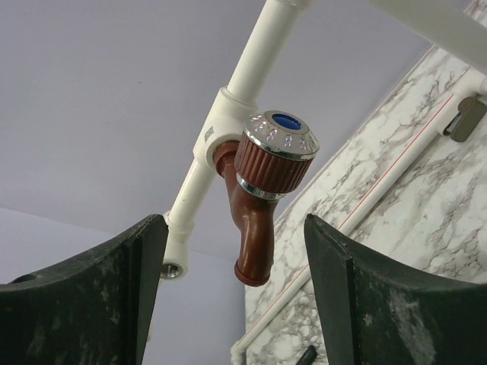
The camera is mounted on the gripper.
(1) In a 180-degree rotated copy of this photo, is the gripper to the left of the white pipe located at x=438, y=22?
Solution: No
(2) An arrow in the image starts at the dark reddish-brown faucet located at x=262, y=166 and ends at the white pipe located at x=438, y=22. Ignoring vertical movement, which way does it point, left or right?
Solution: Right
